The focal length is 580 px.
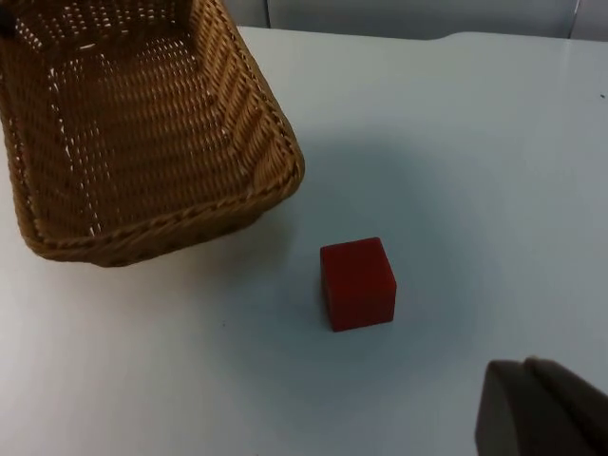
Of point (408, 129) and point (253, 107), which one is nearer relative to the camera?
point (253, 107)

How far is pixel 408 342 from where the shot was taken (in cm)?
45.4

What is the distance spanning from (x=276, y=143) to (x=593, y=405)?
15.05 inches

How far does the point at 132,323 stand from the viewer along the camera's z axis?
484 millimetres

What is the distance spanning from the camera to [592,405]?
0.325 ft

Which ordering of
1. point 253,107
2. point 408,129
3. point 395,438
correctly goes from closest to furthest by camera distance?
point 395,438
point 253,107
point 408,129

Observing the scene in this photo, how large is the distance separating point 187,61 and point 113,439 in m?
0.401

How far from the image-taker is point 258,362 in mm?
451

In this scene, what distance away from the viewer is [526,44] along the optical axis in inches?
28.22

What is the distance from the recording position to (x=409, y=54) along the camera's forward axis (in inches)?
28.39

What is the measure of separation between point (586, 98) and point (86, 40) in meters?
0.543

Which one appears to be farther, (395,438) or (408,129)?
(408,129)

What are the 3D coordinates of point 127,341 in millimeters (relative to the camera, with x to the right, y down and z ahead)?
(-142, 79, 473)

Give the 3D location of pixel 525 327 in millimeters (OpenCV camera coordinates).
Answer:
(174, 65, 456)

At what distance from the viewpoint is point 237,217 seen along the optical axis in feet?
1.442

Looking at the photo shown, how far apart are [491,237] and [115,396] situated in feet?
1.120

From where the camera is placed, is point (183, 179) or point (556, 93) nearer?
point (183, 179)

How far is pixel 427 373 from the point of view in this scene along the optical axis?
43.5 centimetres

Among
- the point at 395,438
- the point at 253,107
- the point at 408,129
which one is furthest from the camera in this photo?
the point at 408,129

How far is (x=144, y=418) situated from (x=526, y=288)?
0.318 meters

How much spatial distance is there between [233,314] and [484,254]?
22.4 centimetres

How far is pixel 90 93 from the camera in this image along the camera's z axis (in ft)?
1.990

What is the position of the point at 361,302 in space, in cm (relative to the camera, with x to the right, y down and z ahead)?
(4.4, 4.4, 43.6)
